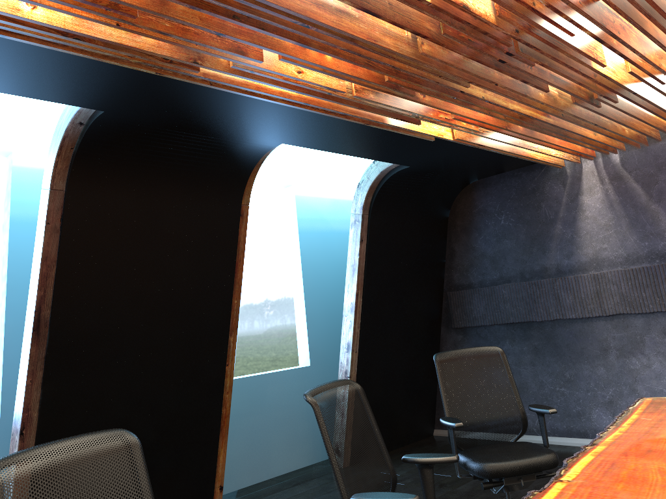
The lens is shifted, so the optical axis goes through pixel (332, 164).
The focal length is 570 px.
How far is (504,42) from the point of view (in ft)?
10.4

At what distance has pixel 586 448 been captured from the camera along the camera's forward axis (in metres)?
2.71

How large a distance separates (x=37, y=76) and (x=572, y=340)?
5731 mm

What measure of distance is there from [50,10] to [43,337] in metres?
2.57

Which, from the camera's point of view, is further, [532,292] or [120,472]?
[532,292]

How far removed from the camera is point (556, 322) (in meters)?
6.33

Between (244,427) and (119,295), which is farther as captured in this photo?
(244,427)

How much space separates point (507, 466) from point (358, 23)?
283 cm

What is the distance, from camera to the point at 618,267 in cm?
595

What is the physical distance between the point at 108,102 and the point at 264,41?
1.35 metres

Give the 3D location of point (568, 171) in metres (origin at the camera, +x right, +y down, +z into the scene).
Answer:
(2.66, 0.08, 6.43)

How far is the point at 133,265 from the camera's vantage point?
14.7 feet

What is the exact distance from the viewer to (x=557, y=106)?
14.3ft

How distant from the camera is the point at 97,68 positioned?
322cm

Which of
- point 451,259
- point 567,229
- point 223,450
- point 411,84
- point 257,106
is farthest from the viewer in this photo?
point 451,259

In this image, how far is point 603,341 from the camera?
5.96 meters

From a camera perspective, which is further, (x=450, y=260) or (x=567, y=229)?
(x=450, y=260)

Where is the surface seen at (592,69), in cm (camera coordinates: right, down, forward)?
(169, -61, 370)

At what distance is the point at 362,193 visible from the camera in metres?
6.40

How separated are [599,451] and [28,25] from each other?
3.23m

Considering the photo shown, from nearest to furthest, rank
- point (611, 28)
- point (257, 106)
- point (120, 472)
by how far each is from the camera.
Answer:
point (120, 472), point (611, 28), point (257, 106)

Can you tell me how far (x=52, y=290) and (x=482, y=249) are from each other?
4.90 meters

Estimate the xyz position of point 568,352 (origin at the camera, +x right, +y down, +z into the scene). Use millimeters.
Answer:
(2558, 2053, 6207)
